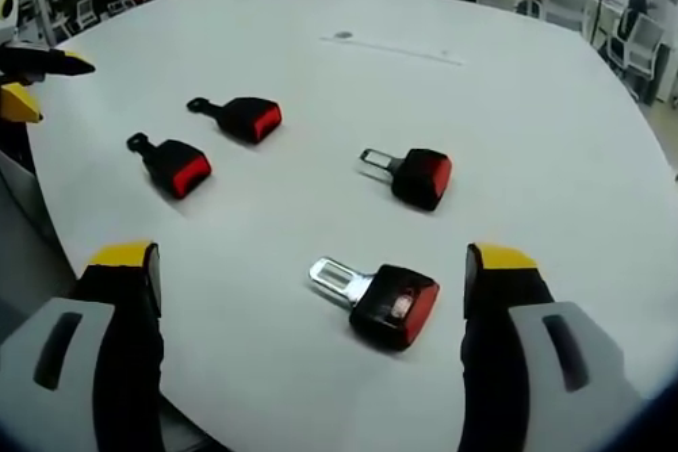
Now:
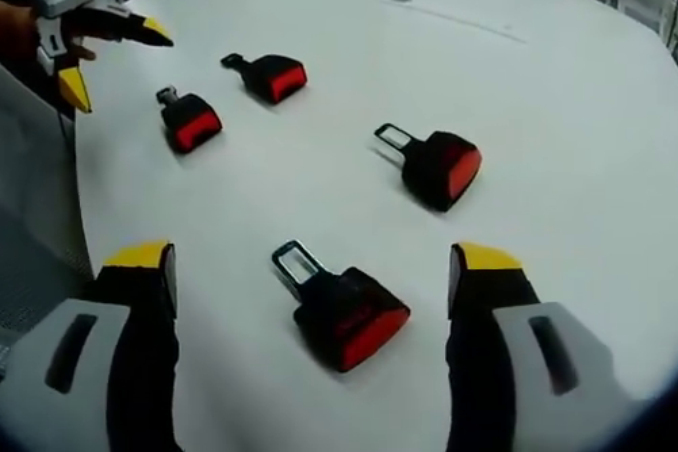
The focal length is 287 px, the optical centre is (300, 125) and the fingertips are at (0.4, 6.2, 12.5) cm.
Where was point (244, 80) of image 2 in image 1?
[218, 123]
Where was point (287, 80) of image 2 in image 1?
[266, 120]
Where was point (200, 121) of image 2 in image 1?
[192, 165]
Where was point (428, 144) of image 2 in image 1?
[407, 160]
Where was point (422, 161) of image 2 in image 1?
[407, 175]
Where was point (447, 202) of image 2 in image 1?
[434, 203]
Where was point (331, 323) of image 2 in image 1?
[379, 314]
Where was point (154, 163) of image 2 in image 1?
[150, 211]
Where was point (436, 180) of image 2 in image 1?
[424, 188]
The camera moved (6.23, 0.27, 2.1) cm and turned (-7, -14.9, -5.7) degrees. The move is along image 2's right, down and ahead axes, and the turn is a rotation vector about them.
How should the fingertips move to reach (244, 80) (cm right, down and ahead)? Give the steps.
Match in image 1: (218, 123)
Lens distortion: small
Without the rotation = (218, 123) rotated by (7, 14.9, 5.7) degrees = (297, 84)
Shift in x = 297 - 244 = 53 px
Pixels from centre = 297 - 300 = -3 px
Depth = (focal length · move right - pixels from centre · move ahead) / shift = (287 · 6.23 - (-3) · 2.1) / 53 = (1788.01 - (-6.3)) / 53 = 1794.31 / 53 = 33.9 cm
Right of the camera ≈ -6.9 cm
Down from the camera ≈ -5.4 cm
From the fingertips = (right, down, depth) - fingertips = (-6.9, -5.4, 33.9) - (0.4, 6.2, 12.5) = (-7.3, -11.6, 21.4) cm
If I closed now, would that point be between the fingertips? no
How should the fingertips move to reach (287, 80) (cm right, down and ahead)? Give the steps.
Match in image 1: (266, 120)
Lens distortion: small
Without the rotation = (266, 120) rotated by (7, 14.9, 5.7) degrees = (344, 85)
Shift in x = 344 - 287 = 57 px
Pixels from centre = 344 - 300 = 44 px
Depth = (focal length · move right - pixels from centre · move ahead) / shift = (287 · 6.23 - 44 · 2.1) / 57 = (1788.01 - 92.4) / 57 = 1695.61 / 57 = 29.7 cm
Right of the camera = (x - centre x) · depth / focal length = (287 - 300) · 29.7 / 287 = -1.3 cm
Down from the camera = (y - centre y) · depth / focal length = (80 - 125) · 29.7 / 287 = -4.7 cm
From the fingertips = (right, down, depth) - fingertips = (-1.3, -4.7, 29.7) - (0.4, 6.2, 12.5) = (-1.7, -10.9, 17.2) cm
If I closed now, would that point be between the fingertips? no
